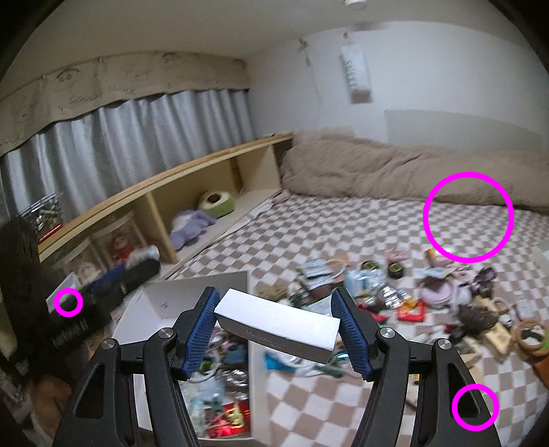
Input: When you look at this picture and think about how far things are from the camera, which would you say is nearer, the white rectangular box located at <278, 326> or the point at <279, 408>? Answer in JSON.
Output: {"estimate": "white rectangular box located at <278, 326>"}
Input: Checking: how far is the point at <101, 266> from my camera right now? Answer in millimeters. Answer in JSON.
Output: {"estimate_mm": 491}
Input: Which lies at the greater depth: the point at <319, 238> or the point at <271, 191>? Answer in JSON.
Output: {"estimate": "point at <271, 191>"}
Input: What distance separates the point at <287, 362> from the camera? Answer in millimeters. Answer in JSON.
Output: {"estimate_mm": 311}
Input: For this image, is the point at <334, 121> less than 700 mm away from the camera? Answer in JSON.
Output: {"estimate": false}
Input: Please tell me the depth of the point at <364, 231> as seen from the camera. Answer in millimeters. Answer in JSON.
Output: {"estimate_mm": 672}
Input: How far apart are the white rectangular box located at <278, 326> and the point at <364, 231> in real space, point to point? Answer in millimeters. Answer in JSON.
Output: {"estimate_mm": 655}
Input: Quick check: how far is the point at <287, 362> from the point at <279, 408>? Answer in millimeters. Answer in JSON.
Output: {"estimate_mm": 83}
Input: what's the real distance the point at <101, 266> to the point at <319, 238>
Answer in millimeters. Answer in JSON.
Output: {"estimate_mm": 719}
